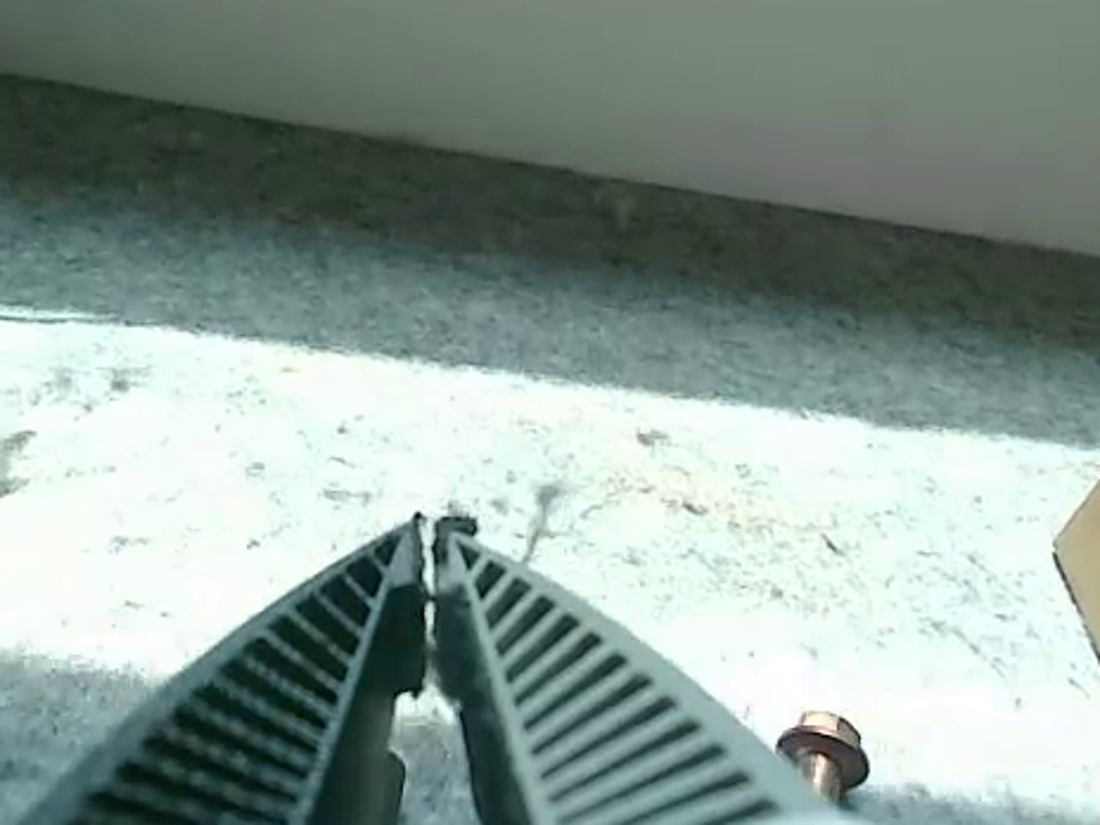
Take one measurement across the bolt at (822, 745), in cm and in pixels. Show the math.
Real size ~ 1.9 cm
Edge pixels: (799, 720), (859, 784)
Size in the image = sqrt((859 - 799)**2 + (784 - 720)**2) = 88 px
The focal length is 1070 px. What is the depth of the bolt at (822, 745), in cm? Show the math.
Depth = focal length * real size / size in the image = 1070 * 1.9 / 88 = 23.1 cm
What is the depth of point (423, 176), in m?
0.44
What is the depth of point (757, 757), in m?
0.09
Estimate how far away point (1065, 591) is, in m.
0.32
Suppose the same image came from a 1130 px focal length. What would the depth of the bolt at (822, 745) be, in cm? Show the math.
Depth = focal length * real size / size in the image = 1130 * 1.9 / 88 = 24.4 cm
